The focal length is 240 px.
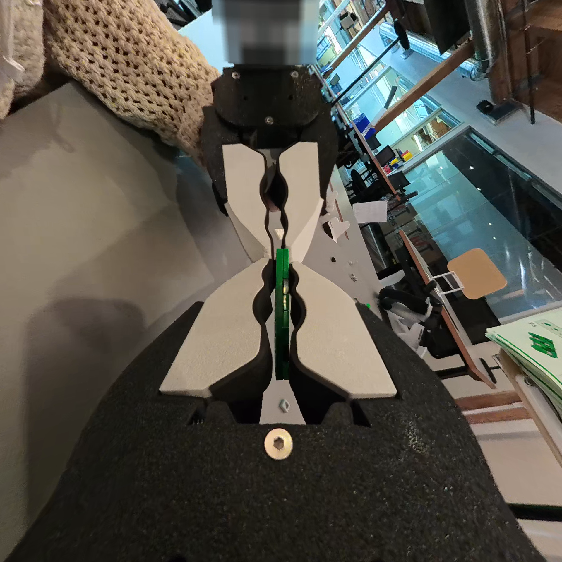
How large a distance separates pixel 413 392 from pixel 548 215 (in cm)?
497.3

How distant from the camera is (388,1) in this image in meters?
4.713

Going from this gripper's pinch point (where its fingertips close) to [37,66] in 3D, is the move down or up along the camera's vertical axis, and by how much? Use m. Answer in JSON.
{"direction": "up", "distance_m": 0.130}

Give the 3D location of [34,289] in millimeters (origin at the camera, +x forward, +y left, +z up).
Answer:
(118, 124, -4)

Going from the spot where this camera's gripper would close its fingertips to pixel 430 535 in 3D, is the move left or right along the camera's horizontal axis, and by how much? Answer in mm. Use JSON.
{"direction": "right", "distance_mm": 24}

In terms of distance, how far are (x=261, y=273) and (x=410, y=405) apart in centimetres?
7.6

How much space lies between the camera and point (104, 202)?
0.167m

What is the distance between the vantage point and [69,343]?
0.389 ft

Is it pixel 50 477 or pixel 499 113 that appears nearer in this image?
pixel 50 477

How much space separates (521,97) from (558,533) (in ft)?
19.284

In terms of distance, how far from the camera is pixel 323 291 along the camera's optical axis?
0.101m

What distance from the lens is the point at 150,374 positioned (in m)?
0.067

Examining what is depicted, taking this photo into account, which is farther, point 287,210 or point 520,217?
point 520,217

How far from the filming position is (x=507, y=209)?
12.011 ft

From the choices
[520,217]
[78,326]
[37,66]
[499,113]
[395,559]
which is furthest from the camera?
[499,113]

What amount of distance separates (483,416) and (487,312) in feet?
3.119

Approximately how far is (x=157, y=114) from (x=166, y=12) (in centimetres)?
287.9

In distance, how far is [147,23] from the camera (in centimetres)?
19.3

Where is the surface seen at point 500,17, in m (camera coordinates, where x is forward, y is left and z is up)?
(3.211, -2.992, 3.586)

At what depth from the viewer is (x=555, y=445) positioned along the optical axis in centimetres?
30.3

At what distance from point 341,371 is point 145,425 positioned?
52 mm

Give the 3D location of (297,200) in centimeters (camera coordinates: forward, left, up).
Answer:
(15.0, -1.1, 5.1)

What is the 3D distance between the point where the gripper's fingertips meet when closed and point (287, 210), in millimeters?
35

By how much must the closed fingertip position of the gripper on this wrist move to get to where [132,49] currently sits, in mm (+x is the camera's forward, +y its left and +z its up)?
(50, 122, 180)

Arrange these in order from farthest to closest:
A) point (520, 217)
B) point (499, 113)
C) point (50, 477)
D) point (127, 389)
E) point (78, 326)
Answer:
point (499, 113) > point (520, 217) > point (78, 326) > point (50, 477) > point (127, 389)

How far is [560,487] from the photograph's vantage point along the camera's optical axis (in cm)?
226.6

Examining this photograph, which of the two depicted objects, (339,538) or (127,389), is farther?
(127,389)
